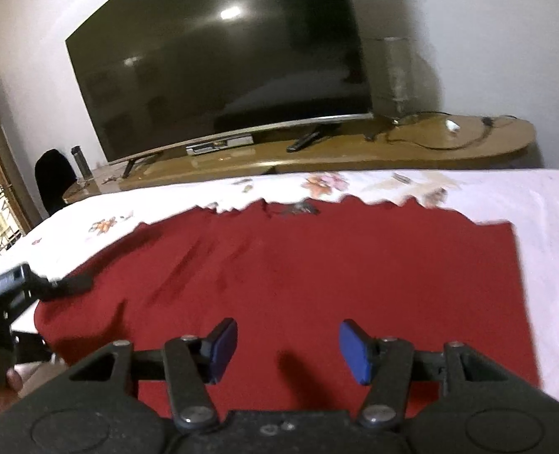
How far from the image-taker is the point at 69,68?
138.5cm

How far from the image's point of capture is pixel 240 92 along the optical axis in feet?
2.949

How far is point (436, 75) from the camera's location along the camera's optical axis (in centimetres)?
84.6

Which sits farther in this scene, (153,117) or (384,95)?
(153,117)

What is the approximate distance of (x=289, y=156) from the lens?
813 mm

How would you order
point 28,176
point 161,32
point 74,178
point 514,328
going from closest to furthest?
point 514,328 → point 161,32 → point 74,178 → point 28,176

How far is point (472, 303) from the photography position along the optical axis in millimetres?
180

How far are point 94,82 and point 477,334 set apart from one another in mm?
1481

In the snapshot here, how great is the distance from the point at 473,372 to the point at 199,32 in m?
1.036

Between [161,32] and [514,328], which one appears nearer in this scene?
[514,328]

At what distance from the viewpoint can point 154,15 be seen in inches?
32.06

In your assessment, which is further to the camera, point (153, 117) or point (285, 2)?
point (153, 117)

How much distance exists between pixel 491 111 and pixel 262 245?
0.985 metres

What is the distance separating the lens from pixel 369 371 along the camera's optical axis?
0.088m

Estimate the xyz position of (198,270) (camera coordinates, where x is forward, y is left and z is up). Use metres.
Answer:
(0.291, 0.078, -0.041)

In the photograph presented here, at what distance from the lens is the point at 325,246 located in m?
0.279

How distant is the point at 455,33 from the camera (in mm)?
735

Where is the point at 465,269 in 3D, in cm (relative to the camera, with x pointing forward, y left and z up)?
(20.7, -14.3, -3.0)

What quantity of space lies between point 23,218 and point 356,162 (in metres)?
3.316

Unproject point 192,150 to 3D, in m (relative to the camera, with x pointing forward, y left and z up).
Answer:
(1.102, 0.323, 0.286)

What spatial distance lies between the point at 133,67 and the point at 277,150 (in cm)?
67.0

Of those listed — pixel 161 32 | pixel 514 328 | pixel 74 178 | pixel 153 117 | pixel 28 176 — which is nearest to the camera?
pixel 514 328

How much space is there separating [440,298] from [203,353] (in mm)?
171
